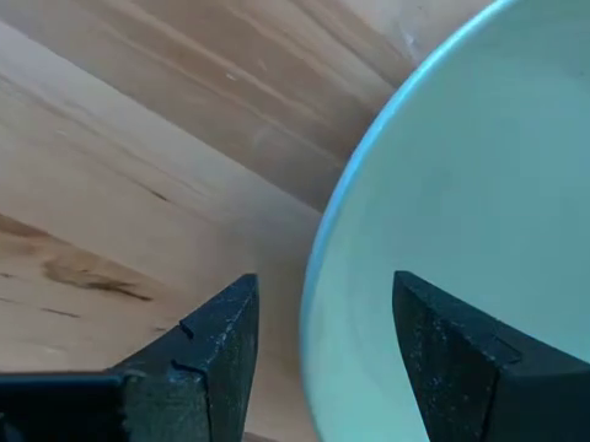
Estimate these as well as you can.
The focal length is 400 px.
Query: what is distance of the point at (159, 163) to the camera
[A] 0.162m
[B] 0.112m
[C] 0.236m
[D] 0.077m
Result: B
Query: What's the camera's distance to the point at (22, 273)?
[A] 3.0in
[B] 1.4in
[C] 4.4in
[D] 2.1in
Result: C
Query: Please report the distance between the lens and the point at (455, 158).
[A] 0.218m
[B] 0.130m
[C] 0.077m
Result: B
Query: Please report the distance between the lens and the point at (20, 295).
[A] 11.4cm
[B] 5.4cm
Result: A
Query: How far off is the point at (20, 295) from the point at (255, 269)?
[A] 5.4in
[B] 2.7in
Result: B
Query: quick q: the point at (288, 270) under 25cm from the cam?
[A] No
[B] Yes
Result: B
